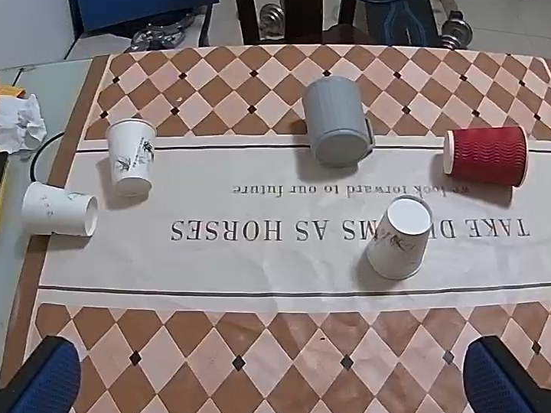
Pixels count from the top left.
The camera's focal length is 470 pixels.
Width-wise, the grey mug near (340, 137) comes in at 0.08 m.
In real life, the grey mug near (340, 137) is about 0.13 m long.
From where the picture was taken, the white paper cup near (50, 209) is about 0.55 m away.
